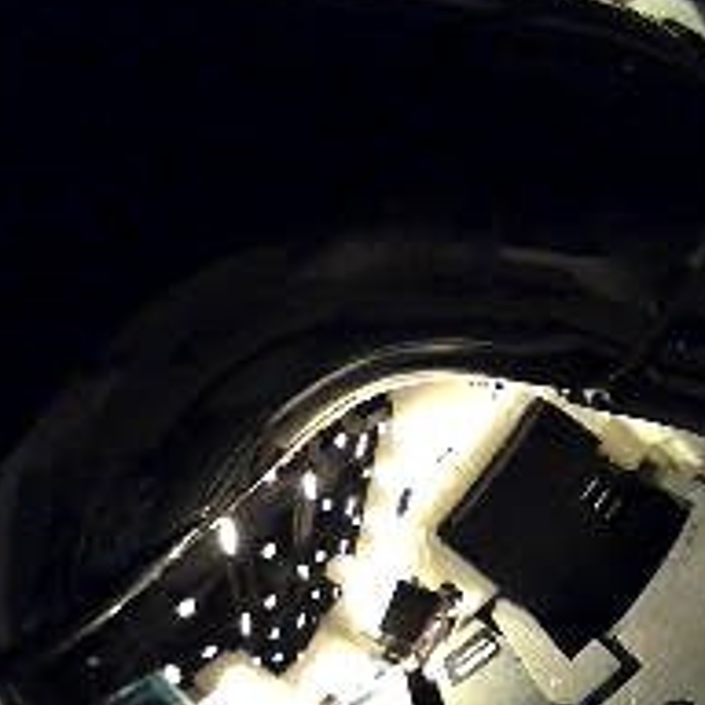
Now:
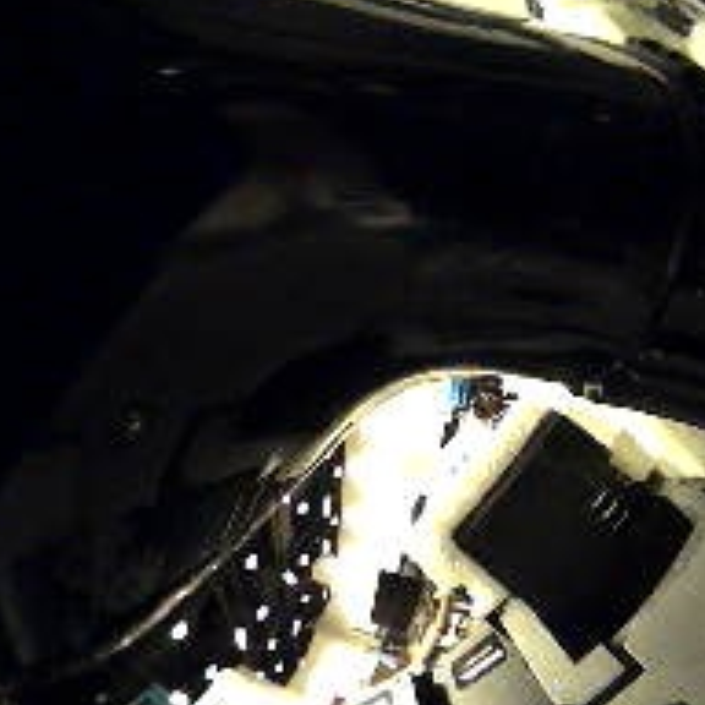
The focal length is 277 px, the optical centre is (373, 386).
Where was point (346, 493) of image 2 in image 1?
[372, 497]
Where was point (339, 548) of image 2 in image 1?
[357, 549]
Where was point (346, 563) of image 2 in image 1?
[362, 566]
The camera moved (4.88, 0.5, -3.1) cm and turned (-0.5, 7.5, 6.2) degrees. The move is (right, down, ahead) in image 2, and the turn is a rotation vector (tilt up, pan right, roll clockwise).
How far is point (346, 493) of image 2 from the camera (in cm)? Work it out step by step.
Same point in image 1: (372, 497)
Lens distortion: small
Corrected for the turn = (372, 497) rotated by (0.5, -7.5, -6.2) degrees = (348, 496)
Disparity in y = 496 - 493 = 3 px, too small to triangulate
Depth ≈ 520.4 cm
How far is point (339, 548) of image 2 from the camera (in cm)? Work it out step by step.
Same point in image 1: (357, 549)
Lens distortion: too large to triangulate
Depth ≈ 497.0 cm
